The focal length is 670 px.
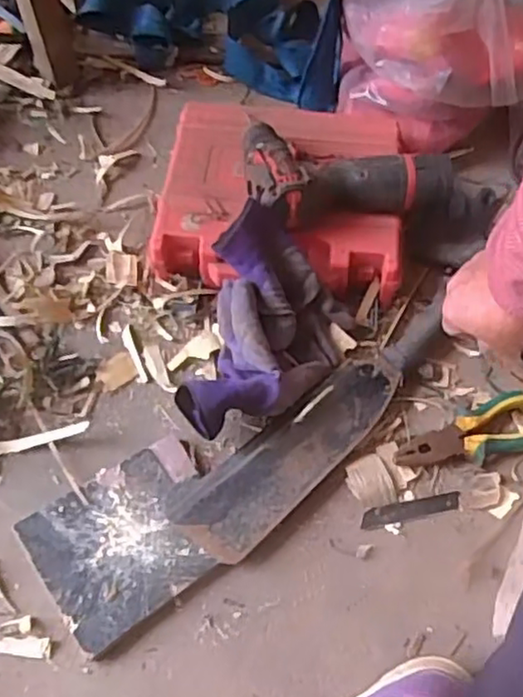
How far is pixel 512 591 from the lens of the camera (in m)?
0.53

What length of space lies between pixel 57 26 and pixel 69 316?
0.43 meters

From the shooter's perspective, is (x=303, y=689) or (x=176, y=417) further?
(x=176, y=417)

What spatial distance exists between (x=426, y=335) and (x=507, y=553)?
220 mm

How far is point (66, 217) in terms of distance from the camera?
776mm

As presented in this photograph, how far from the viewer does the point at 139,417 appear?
0.65 metres

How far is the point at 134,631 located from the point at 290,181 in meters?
0.42

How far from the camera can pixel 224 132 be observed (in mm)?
761

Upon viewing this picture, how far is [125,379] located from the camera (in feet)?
2.17

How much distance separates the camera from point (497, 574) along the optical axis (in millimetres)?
563

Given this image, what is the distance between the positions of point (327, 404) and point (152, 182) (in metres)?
0.37

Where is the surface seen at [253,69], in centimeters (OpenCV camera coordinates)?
(-0.9, -37.9, 92.2)

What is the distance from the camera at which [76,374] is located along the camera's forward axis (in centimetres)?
65.8

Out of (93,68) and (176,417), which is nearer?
(176,417)

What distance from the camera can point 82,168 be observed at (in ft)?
2.71

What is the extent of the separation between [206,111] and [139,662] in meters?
0.58

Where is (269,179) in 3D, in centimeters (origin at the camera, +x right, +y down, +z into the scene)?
(0.9, -16.2, 64.7)

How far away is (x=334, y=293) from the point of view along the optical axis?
0.68 meters

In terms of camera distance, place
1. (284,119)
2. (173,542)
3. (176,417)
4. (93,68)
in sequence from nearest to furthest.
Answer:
1. (173,542)
2. (176,417)
3. (284,119)
4. (93,68)

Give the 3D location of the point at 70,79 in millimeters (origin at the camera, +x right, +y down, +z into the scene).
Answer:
(-254, -360, 922)

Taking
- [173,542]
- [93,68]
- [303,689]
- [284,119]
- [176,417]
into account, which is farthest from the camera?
[93,68]

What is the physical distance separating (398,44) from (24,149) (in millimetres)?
469

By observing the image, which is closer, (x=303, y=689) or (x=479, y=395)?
(x=303, y=689)
